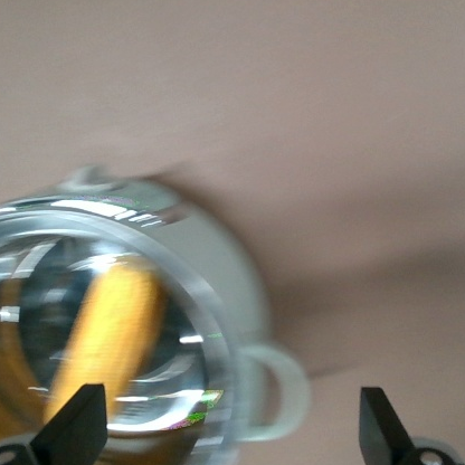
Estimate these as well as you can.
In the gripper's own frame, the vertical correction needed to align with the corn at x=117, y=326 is 0.024 m down.
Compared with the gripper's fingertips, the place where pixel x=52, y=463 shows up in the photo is lower.
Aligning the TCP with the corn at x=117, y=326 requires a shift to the left.
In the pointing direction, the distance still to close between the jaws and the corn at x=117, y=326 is 0.160 m.
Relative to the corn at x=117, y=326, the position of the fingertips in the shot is lower.
